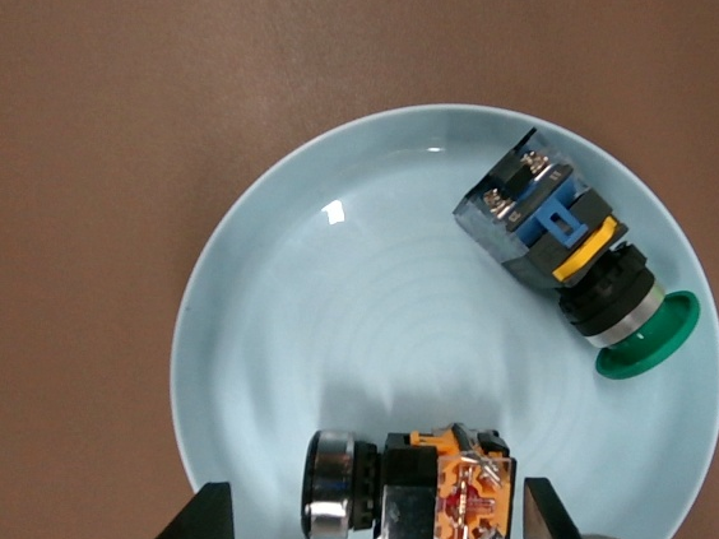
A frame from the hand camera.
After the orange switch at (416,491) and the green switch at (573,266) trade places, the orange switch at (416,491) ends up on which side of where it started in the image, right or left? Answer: Right.
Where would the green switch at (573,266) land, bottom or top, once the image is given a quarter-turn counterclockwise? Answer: Top.
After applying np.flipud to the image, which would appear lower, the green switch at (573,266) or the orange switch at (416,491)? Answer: The green switch.
